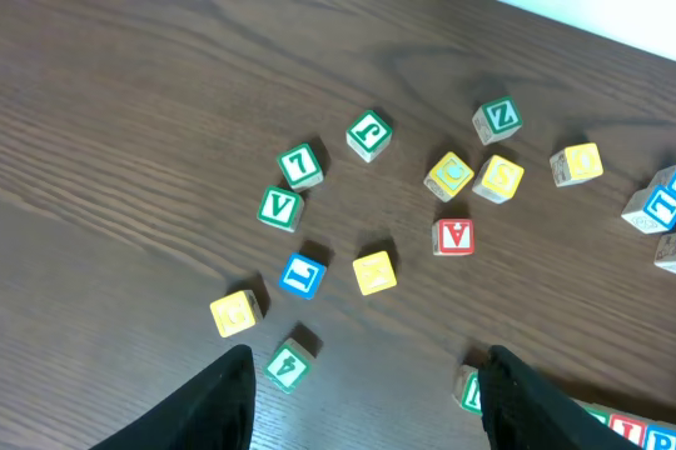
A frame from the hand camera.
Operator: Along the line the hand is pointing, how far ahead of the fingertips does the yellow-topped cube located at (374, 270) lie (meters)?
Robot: 0.218 m
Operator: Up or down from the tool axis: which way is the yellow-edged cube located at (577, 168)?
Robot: down
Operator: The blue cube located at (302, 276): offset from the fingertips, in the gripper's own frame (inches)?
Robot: 2.0 in left, 4.5 in down, 8.4 in forward
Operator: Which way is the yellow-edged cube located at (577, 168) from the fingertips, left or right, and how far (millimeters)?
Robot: 187 mm right
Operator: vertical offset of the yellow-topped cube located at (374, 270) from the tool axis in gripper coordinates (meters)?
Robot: 0.112 m down
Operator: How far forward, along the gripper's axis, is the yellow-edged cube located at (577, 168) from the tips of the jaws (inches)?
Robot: 10.7 in
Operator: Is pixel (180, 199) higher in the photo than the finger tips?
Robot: yes
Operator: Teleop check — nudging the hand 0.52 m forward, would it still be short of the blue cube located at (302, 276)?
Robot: no
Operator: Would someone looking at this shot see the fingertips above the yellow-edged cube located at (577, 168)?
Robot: no
